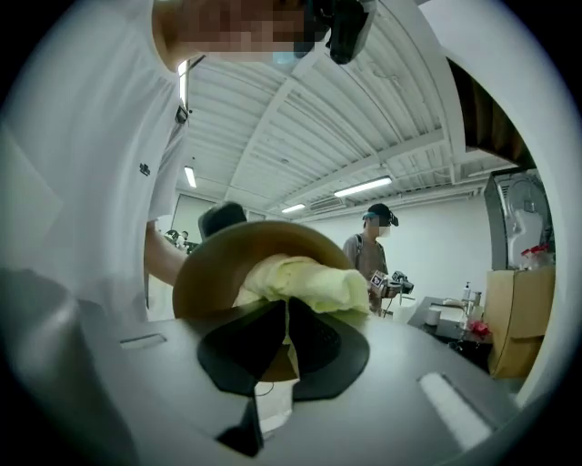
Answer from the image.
For this image, determine the depth of the spot at [338, 207]. Use meters. A rough figure will do. Digits only. 3.7
For this image, determine the depth of the spot at [353, 128]. Use meters. A rough figure will do. Digits only. 1.4
For this image, determine the depth of the spot at [418, 248]. Use meters. A rough figure will do. Digits only. 2.2
For this image, determine the depth of the spot at [208, 136]. Use meters. A rough figure will do. Digits only. 1.9
For this image, determine the depth of the spot at [165, 220]. Use meters. A rough figure will do. Digits only. 3.5
For this image, determine the depth of the spot at [193, 158]. Use meters. A rough figure will do. Digits only. 2.6
Please compute the straight-line distance between the spot at [165, 220] and the spot at [353, 128]. Use meters. A rough figure will do. Digits only. 5.3
What is the distance between the camera and the spot at [204, 132]? Use meters. A rough figure will do. Digits only. 1.8
